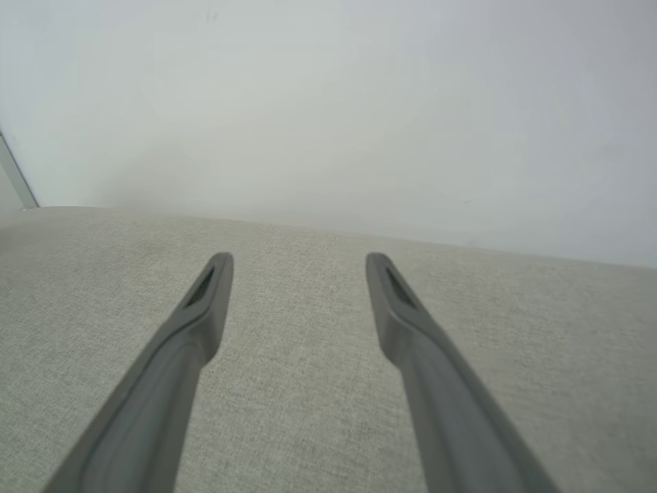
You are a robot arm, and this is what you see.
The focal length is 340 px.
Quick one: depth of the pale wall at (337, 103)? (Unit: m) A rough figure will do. 0.49 m.
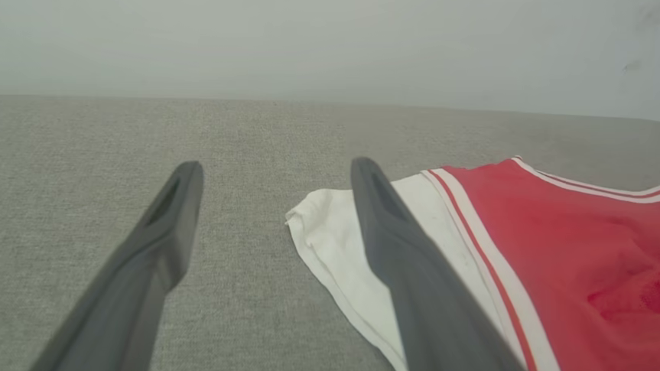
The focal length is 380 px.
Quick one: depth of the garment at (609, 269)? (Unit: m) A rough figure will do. 0.23 m.
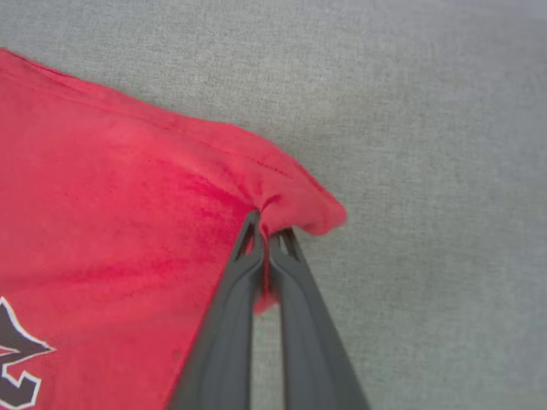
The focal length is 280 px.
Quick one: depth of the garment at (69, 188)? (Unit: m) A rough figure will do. 0.17 m.
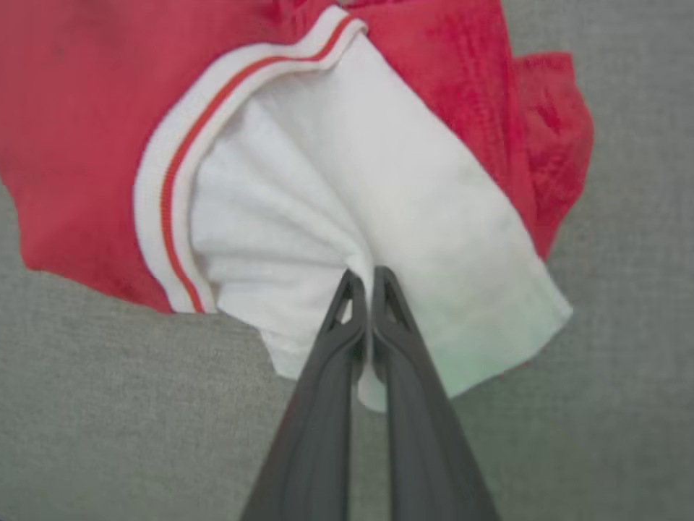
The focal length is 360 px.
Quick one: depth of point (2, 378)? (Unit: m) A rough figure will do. 0.16 m.
